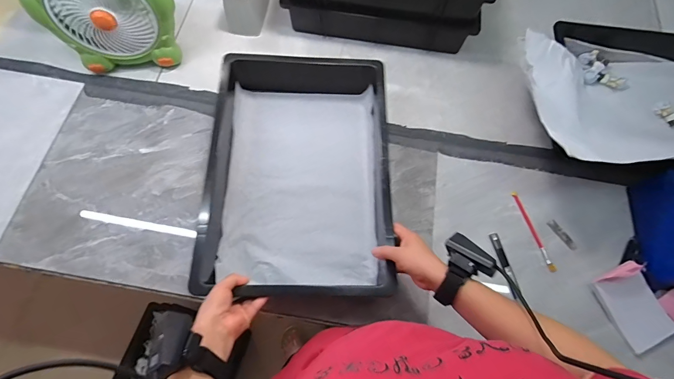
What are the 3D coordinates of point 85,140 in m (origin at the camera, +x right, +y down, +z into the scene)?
(-0.540, -0.105, 0.737)

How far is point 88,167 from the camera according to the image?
715 millimetres

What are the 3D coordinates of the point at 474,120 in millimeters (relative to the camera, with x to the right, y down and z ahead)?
(302, -152, 757)

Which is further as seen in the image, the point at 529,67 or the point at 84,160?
the point at 84,160

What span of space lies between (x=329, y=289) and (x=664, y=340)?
1.842 feet

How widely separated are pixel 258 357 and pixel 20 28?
1.187m

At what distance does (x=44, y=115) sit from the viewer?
75.5 centimetres

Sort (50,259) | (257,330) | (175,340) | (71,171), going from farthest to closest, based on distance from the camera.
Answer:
1. (257,330)
2. (71,171)
3. (50,259)
4. (175,340)

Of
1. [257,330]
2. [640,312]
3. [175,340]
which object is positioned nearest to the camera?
[175,340]

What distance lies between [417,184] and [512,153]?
211mm

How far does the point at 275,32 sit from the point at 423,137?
0.446 metres

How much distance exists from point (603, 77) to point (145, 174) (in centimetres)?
97.4

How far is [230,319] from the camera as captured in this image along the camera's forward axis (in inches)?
18.24

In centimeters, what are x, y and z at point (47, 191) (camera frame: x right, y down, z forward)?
(-58.9, 0.3, 69.8)

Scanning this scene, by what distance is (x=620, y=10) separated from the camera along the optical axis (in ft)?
2.695

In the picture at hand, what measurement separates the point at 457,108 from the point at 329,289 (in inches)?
19.78

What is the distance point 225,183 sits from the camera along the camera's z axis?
63.3cm

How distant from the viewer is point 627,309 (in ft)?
1.935

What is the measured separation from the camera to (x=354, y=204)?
0.669m

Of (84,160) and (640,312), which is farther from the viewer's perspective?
(84,160)

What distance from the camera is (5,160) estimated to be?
0.702 metres

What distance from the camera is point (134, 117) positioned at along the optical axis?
0.752 meters

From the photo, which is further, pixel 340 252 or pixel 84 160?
pixel 84 160
